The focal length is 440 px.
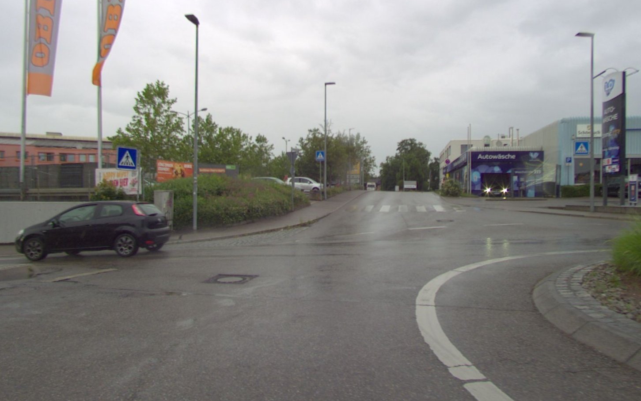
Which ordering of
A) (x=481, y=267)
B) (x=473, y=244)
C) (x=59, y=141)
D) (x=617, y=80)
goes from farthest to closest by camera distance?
(x=59, y=141) → (x=617, y=80) → (x=473, y=244) → (x=481, y=267)

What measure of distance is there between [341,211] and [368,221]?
5.16 metres

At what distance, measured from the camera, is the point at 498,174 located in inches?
1617

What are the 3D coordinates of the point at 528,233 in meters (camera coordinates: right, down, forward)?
(6.65, 1.03, 14.16)

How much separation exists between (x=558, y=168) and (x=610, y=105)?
16.3 m

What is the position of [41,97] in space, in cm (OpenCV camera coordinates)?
(-1128, -406, 1767)

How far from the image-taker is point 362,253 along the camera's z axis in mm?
11047

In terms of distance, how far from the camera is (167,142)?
3898 centimetres

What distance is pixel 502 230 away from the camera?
1554 centimetres

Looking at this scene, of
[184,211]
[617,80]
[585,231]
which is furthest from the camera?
[617,80]

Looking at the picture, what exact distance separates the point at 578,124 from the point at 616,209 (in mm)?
18053

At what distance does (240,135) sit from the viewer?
60.7 meters

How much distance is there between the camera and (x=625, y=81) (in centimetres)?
2075

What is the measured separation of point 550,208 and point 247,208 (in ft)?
48.4

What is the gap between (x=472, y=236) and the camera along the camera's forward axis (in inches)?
551

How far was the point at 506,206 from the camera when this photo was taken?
990 inches

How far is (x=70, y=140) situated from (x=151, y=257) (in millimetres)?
74734

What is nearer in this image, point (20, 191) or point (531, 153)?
point (20, 191)

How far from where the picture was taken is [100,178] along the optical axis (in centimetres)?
1687

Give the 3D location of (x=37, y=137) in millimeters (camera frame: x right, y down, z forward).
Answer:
(-46987, -10203, 72798)

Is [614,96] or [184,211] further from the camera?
[614,96]

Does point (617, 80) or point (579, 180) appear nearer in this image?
point (617, 80)

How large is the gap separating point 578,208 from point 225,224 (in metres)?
16.6
